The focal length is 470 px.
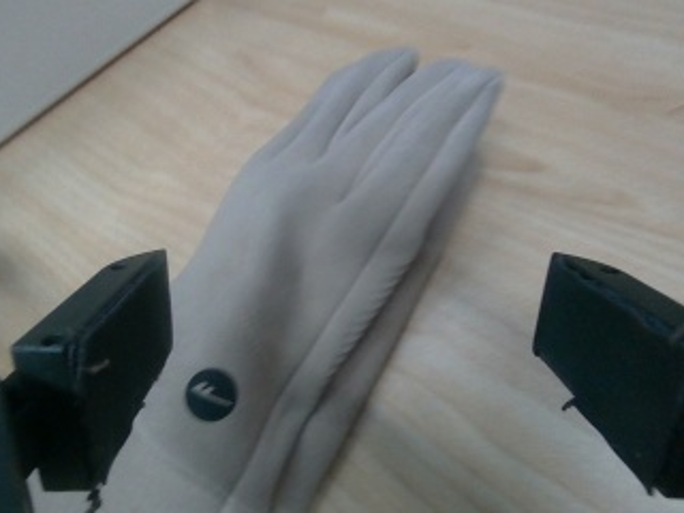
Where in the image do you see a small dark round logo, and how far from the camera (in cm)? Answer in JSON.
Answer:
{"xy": [210, 394], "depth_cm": 13.9}

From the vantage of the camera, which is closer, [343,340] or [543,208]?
[343,340]

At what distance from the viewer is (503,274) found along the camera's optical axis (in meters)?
0.182

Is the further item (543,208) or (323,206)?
(543,208)

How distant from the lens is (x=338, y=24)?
11.23 inches

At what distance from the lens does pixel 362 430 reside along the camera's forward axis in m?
0.157

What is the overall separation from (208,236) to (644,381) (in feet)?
0.493

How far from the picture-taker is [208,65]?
0.916 feet

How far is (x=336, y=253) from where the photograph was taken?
0.169 metres

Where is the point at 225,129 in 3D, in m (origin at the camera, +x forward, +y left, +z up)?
(0.246, 0.063, 0.068)

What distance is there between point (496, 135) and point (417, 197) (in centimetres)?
7.4

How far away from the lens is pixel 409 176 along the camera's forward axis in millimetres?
174

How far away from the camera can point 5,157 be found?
255 mm

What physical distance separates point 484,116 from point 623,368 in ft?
0.410

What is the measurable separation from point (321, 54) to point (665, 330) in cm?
24.6

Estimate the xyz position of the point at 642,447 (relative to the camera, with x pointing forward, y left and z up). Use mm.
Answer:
(74, -46, -29)

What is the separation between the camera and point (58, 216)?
0.225 metres
